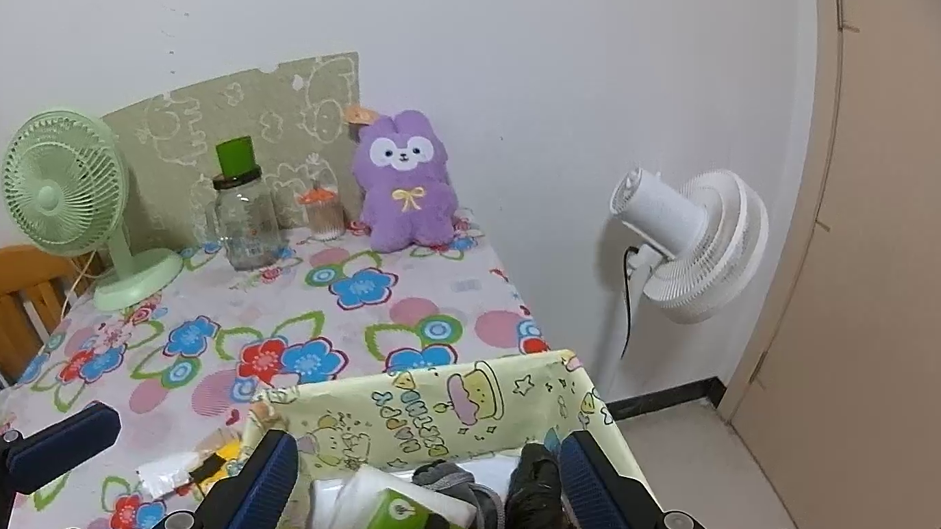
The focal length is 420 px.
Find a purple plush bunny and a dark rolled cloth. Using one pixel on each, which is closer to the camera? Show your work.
Purple plush bunny: at (407, 186), depth: about 55.2 cm
Dark rolled cloth: at (541, 514), depth: about 19.5 cm
Depths: 19.5 < 55.2
Closer to the camera: dark rolled cloth
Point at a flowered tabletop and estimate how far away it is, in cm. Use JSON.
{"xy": [294, 337], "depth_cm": 43.6}
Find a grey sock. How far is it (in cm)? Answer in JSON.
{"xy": [452, 484], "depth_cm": 23.5}
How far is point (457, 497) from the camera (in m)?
0.231
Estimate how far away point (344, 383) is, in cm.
23.4
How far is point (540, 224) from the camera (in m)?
0.754
